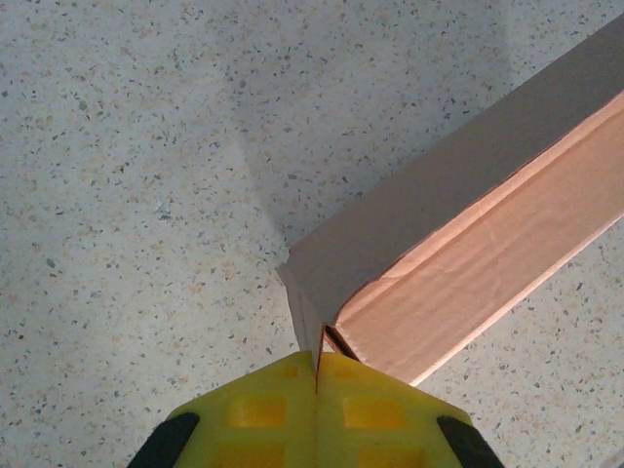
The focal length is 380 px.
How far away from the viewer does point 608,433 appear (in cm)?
22.9

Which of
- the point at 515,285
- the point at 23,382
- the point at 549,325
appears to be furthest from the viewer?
the point at 549,325

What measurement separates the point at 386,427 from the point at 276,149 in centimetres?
16.7

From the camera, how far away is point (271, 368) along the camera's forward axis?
8.0 cm

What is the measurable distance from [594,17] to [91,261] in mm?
328

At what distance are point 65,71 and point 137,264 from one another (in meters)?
0.11

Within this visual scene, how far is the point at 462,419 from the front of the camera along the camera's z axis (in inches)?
2.48

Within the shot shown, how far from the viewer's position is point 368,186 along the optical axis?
21.6 cm

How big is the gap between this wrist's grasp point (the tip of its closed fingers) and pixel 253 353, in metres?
0.12

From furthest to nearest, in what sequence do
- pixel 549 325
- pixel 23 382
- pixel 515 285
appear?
pixel 549 325 → pixel 23 382 → pixel 515 285

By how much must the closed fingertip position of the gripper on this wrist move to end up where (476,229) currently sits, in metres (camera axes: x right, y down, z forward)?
(0.045, -0.035, 0.013)

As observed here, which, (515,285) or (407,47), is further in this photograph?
(407,47)

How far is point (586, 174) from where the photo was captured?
0.12 metres

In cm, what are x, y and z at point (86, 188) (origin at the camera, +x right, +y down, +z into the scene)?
(-12.1, -2.4, 20.1)

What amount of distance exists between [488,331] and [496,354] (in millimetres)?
15

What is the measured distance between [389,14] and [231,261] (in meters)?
0.17

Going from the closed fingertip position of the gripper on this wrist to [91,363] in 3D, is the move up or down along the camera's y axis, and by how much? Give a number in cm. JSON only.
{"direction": "down", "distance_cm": 3.5}

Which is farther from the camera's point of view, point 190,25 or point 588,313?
point 588,313

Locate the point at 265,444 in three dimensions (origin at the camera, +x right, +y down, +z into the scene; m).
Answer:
(-0.007, 0.032, 0.057)

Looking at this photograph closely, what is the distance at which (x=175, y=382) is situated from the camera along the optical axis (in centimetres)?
20.5

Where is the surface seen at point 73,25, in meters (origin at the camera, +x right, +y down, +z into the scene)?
(-0.128, -0.111, 0.201)

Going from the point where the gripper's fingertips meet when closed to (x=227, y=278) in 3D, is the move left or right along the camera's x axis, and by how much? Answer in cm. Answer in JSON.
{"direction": "left", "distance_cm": 4.7}

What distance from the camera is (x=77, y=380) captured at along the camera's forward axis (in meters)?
0.20

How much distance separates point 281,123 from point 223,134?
0.106ft

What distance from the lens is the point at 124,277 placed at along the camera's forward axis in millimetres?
203

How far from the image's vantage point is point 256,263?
0.21 metres
